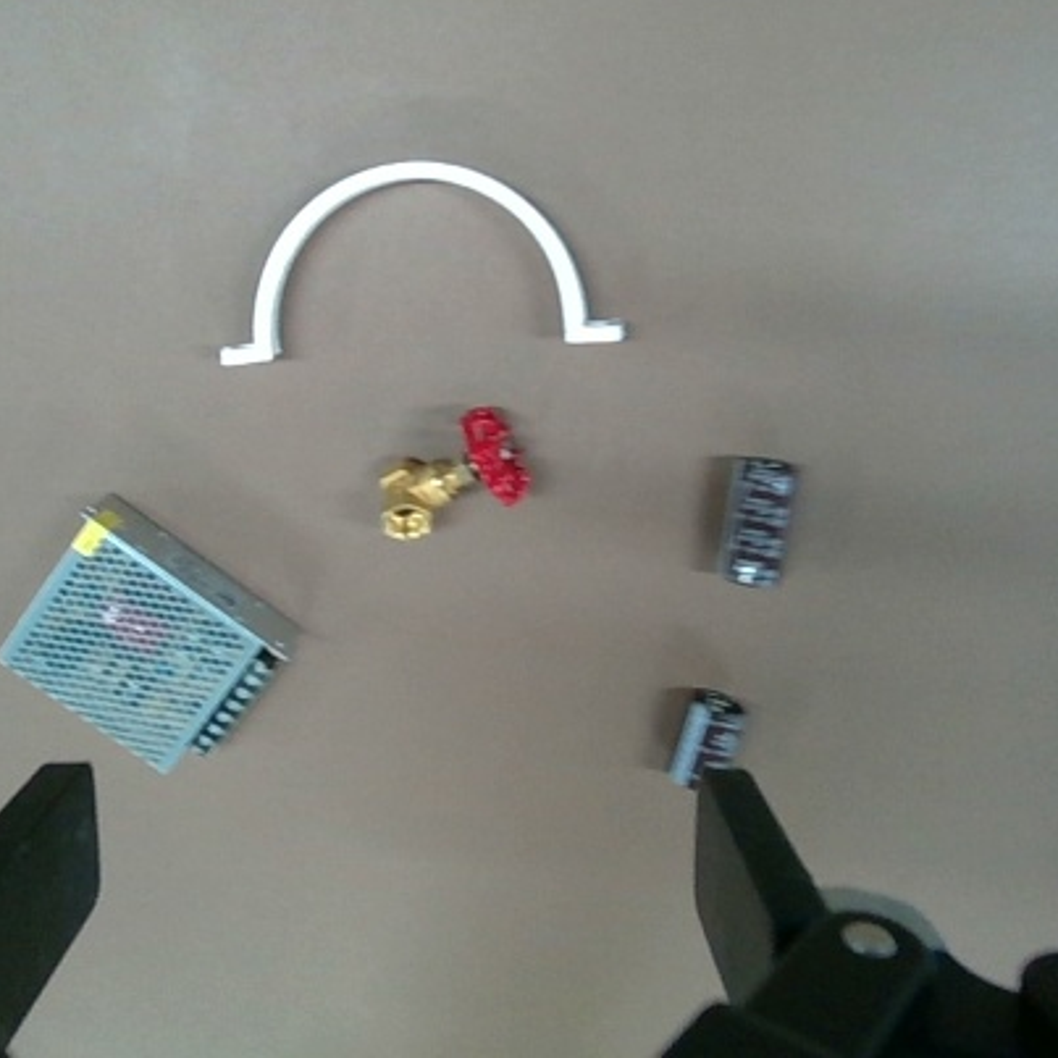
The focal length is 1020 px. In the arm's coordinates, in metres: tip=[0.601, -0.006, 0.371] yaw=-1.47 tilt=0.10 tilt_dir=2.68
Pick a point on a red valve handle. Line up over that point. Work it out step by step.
Red valve handle: pixel (494, 455)
Where the gripper would land: (476, 446)
Gap right in the image: about 0.009 m
Gap up in the image: about -0.005 m
Image right, in the arm's axes = (cos(yaw), sin(yaw)) = (cos(-1.47), sin(-1.47)) = (0.101, -0.995)
Image up, in the arm's axes = (-sin(yaw), cos(yaw)) = (0.995, 0.101)
Move = gap right * image right + gap up * image up = 0.009 * (0.101, -0.995) + (-0.005) * (0.995, 0.101) = (-0.004, -0.009) m
New position = tip + move = (0.601, -0.006) + (-0.004, -0.009) = (0.597, -0.015) m
Length of the move = sqrt((-0.004)^2 + (-0.009)^2) = 0.010 m
Lined up already (within 0.02 m)? 0.010 < 0.02, so yes
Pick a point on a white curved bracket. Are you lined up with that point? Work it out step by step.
White curved bracket: pixel (584, 329)
Where the gripper would land: (476, 446)
Gap right in the image: about 0.053 m
Gap up in the image: about 0.054 m
Image right, in the arm's axes = (cos(yaw), sin(yaw)) = (cos(-1.47), sin(-1.47)) = (0.101, -0.995)
Image up, in the arm's axes = (-sin(yaw), cos(yaw)) = (0.995, 0.101)
Move = gap right * image right + gap up * image up = 0.053 * (0.101, -0.995) + 0.054 * (0.995, 0.101) = (0.059, -0.047) m
New position = tip + move = (0.601, -0.006) + (0.059, -0.047) = (0.660, -0.053) m
Length of the move = sqrt(0.059^2 + (-0.047)^2) = 0.075 m
Lined up (within 0.02 m)? 0.075 >= 0.02, so no
